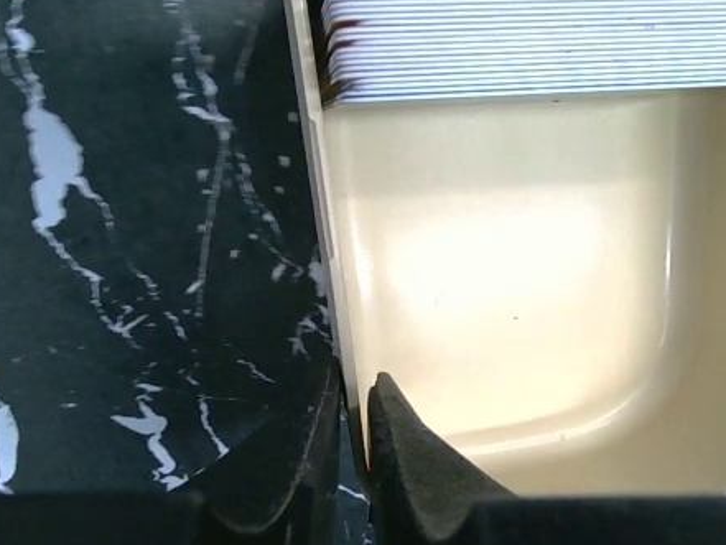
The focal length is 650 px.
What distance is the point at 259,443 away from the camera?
0.317 feet

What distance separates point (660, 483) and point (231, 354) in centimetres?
11.9

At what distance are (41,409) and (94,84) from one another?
84 mm

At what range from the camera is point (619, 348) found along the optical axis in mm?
181

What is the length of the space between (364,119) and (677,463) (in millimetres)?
122

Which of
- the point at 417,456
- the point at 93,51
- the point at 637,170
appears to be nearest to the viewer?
the point at 417,456

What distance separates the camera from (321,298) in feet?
0.55

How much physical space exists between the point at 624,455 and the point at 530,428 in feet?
0.09

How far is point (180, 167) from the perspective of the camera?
154mm

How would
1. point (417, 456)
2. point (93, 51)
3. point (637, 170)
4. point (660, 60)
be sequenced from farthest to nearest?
point (637, 170) → point (93, 51) → point (660, 60) → point (417, 456)

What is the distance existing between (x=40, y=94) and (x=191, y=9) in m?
0.04

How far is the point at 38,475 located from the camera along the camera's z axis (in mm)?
172

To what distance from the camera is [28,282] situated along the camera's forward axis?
6.18 inches

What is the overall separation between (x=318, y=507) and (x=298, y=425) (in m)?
0.02

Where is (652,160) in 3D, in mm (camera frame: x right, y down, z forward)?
(74, -28, 165)

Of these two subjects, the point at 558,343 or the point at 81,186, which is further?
the point at 558,343

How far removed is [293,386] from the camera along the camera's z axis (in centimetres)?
17.4

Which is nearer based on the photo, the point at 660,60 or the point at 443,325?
the point at 660,60

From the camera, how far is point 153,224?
157 millimetres

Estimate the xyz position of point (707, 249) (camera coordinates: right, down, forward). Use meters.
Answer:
(0.092, -0.006, 0.173)

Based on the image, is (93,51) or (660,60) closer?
(660,60)

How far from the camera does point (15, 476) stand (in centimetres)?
17.1

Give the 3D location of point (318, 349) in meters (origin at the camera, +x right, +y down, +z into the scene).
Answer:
(-0.012, 0.021, 0.172)
